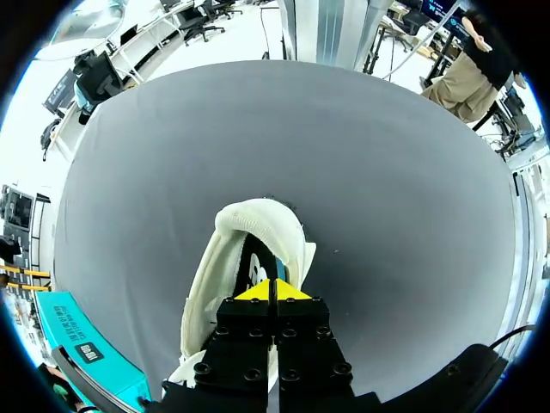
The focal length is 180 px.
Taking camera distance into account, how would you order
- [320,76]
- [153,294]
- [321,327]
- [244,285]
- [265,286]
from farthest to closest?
[320,76] > [153,294] > [244,285] > [265,286] > [321,327]

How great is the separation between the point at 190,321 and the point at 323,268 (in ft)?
0.47

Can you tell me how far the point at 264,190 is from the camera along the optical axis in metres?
0.22

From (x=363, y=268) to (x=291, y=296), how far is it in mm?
136

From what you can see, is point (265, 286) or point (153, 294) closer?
point (265, 286)

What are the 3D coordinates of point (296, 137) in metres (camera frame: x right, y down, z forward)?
(0.031, -0.099, 0.229)

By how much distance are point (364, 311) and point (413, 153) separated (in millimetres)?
238

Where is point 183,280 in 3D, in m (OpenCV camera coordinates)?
(-0.115, 0.088, 0.199)

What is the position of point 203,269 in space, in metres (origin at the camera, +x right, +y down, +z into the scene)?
(-0.050, 0.042, 0.117)

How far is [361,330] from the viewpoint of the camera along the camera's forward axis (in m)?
0.17

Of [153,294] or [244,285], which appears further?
[153,294]

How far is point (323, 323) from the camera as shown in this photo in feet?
0.23

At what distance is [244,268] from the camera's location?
0.444 ft

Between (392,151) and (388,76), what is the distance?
1.69 m

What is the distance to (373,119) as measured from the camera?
228mm

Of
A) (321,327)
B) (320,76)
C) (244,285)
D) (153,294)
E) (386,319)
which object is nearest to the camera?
(321,327)

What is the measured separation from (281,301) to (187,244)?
0.17m

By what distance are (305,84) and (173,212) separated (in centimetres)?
29.3

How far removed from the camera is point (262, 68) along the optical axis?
0.904ft

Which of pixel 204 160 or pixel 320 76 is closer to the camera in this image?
pixel 204 160

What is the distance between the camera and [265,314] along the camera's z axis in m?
0.07

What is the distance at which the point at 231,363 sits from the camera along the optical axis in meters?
0.05

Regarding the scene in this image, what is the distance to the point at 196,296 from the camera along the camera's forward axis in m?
0.11
